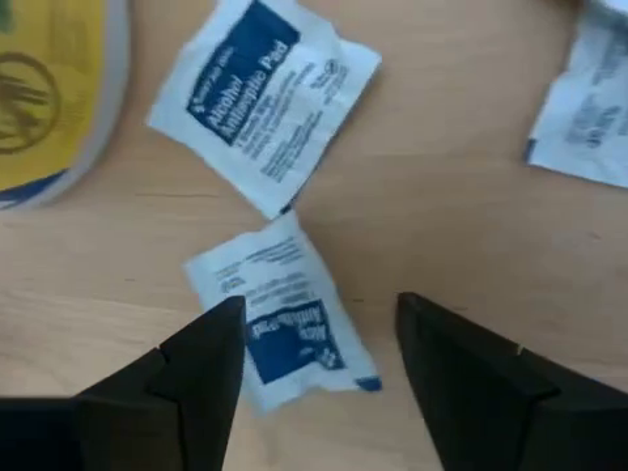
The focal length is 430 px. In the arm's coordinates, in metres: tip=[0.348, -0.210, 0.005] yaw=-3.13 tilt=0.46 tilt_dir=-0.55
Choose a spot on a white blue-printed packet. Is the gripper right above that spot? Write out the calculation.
White blue-printed packet: pixel (612, 136)
Where the gripper would land: (320, 310)
Offset right in the picture ~ 0.061 m
Offset up in the picture ~ 0.042 m
Picture right, in the arm's axes = (cos(yaw), sin(yaw)) = (cos(-3.13), sin(-3.13)) = (-1.000, -0.012)
Picture up, in the arm's axes = (-sin(yaw), cos(yaw)) = (0.012, -1.000)
Move = offset right * picture right + offset up * picture up = 0.061 * (-1.000, -0.012) + 0.042 * (0.012, -1.000) = (-0.060, -0.043) m
Target = tip + move = (0.348, -0.210) + (-0.060, -0.043) = (0.288, -0.253) m
Distance to move = sqrt((-0.060)**2 + (-0.043)**2) = 0.074 m
Lined up (within 0.02 m)? 0.074 >= 0.02, so no
